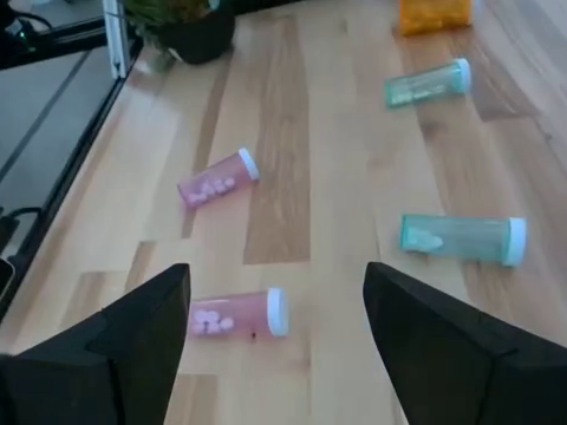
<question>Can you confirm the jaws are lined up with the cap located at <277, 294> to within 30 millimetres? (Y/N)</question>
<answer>N</answer>
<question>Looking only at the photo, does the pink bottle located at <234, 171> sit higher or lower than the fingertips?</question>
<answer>higher</answer>
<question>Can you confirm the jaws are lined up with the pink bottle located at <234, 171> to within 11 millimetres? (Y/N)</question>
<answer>N</answer>
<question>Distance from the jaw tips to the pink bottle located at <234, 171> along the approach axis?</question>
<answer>202 millimetres</answer>
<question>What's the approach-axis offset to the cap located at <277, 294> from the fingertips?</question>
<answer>92 millimetres</answer>
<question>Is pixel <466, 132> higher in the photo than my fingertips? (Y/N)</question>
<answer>Y</answer>
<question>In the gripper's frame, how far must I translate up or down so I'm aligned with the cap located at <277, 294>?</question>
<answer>down by 63 millimetres</answer>
